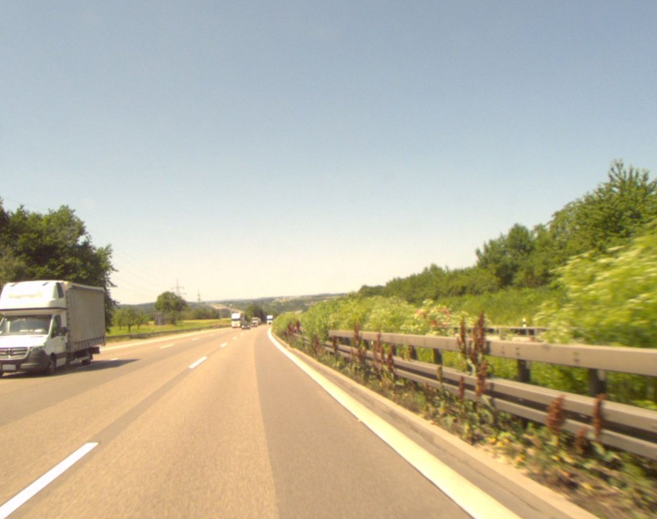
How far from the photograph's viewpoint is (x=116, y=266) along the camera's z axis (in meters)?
66.7

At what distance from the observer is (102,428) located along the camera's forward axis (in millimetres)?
7889

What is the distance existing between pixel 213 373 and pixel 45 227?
157ft

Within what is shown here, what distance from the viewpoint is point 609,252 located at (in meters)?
47.7

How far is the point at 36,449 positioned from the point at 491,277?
67.6m

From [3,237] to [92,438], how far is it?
171 ft

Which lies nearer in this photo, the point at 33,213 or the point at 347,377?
the point at 347,377

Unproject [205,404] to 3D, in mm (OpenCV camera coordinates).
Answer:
(-2581, 2977, 10272)

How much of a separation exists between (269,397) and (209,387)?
2.48m

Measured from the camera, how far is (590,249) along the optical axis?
4988 centimetres

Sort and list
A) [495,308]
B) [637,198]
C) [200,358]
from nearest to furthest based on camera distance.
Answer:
1. [200,358]
2. [637,198]
3. [495,308]

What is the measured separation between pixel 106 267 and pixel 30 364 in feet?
155

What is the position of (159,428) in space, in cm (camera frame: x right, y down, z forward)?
(-277, 271, 792)

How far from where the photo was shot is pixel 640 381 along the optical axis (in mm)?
4142

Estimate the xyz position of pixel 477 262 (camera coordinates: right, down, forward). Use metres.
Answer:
(20.97, 1.06, 83.34)

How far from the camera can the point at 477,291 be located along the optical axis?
74.8 metres

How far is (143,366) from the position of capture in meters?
19.6

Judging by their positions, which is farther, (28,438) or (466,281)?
(466,281)

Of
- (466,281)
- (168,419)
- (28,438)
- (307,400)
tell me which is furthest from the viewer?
(466,281)

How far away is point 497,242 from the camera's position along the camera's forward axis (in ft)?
219

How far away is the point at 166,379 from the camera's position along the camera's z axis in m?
14.8

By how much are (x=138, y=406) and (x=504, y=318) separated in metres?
50.1

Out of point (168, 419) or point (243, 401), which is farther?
point (243, 401)
